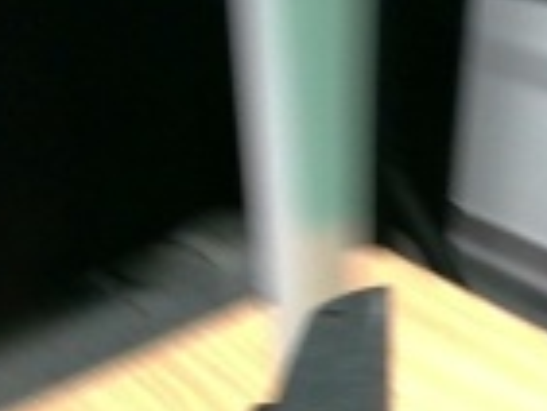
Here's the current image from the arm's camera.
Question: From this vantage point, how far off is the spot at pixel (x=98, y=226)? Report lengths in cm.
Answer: 170.7 cm

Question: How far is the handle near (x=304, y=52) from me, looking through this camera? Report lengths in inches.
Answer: 6.2 in

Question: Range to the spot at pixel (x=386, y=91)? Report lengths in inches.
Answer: 61.2 in

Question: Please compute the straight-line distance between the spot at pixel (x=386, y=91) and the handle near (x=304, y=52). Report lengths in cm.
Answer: 142.3 cm

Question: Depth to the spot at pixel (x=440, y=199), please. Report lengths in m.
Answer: 1.700 m

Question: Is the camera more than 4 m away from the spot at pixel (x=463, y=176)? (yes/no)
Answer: no

